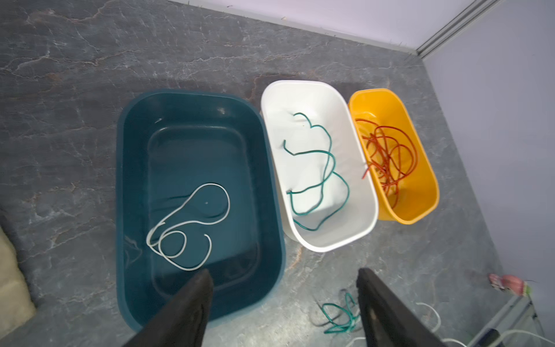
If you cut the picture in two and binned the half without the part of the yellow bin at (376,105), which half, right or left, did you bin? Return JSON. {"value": "left"}
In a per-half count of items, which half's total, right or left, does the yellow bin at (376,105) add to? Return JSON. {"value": "right"}
